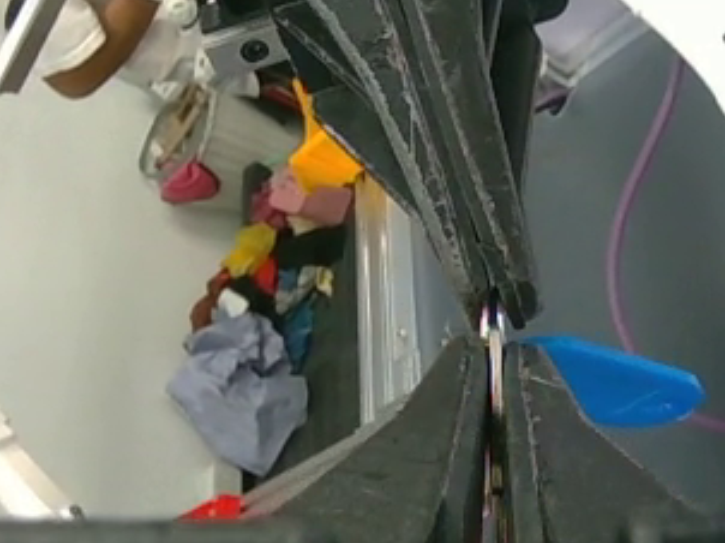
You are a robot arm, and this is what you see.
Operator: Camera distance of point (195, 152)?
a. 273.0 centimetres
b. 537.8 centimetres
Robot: a
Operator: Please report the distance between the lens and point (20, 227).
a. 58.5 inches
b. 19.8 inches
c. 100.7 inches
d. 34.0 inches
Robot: c
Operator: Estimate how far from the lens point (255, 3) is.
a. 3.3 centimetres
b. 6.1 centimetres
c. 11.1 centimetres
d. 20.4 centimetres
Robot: d
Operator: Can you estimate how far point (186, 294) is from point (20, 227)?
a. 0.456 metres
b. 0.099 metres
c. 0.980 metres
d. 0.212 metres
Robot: a
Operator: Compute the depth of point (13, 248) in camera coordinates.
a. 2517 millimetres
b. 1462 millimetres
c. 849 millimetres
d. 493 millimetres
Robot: a
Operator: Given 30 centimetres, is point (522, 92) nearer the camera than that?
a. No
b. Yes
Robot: b
